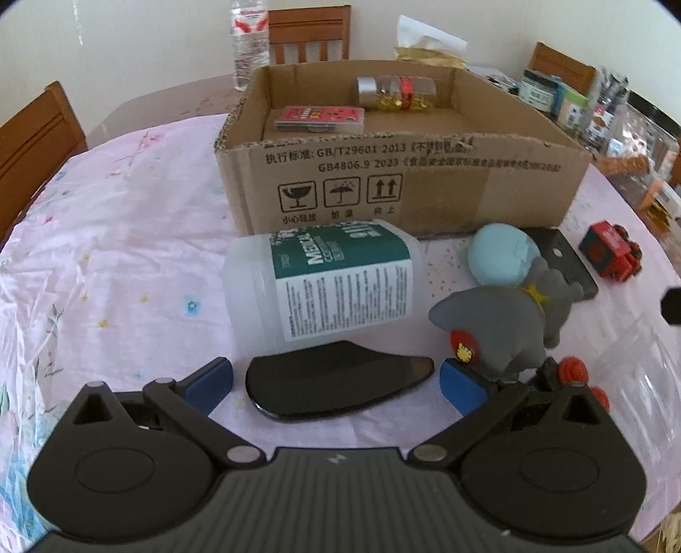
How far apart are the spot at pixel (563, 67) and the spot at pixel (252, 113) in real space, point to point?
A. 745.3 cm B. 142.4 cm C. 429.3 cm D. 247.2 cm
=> B.
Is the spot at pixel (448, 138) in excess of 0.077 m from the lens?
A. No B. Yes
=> B.
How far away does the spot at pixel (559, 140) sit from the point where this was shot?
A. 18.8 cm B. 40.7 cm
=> A.
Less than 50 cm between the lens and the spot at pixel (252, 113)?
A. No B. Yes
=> B.
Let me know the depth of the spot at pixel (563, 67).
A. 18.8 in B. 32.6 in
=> B.
